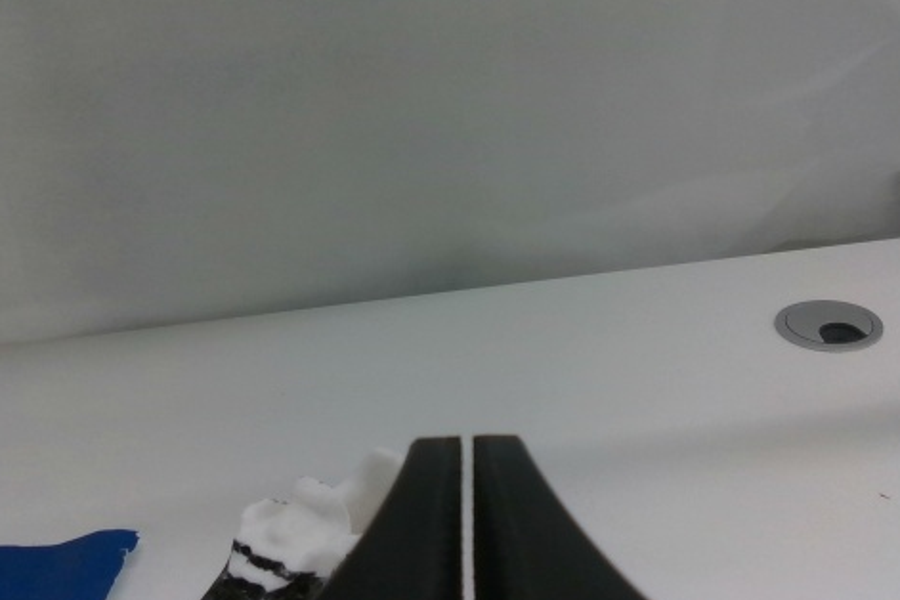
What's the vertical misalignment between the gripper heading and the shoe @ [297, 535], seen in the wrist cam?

Down: 4.3 inches

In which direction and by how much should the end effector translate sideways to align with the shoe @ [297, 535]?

Left: 2.1 inches

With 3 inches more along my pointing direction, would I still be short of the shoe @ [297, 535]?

Yep

